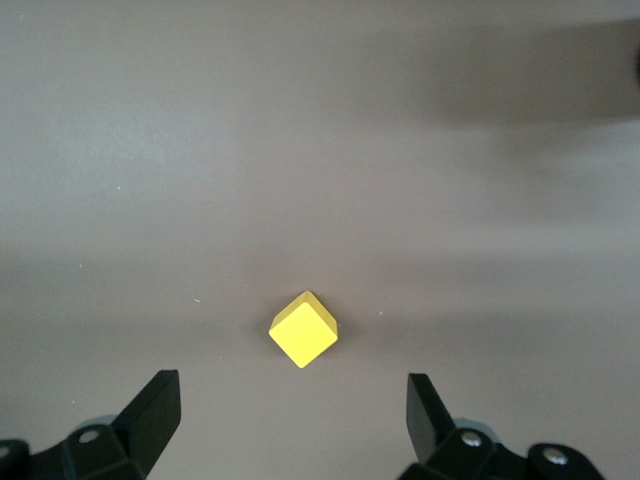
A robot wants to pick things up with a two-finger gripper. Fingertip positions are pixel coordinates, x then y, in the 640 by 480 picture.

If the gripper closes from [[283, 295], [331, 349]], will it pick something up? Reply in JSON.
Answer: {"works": true}

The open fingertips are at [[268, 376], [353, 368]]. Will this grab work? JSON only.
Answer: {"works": false, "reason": "misses"}

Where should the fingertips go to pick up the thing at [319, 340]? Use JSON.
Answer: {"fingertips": [[262, 330], [348, 320]]}

